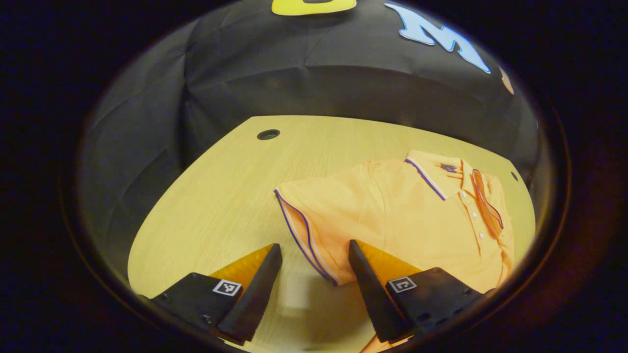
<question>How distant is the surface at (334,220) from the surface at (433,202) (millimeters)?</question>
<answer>163 millimeters</answer>
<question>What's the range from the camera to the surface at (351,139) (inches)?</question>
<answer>13.3 inches</answer>
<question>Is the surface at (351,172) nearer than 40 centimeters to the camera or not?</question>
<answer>yep</answer>
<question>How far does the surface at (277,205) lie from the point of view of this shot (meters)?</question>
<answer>0.206 meters</answer>
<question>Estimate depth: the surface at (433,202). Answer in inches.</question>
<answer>7.4 inches</answer>
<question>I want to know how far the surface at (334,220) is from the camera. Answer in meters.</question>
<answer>0.172 meters</answer>
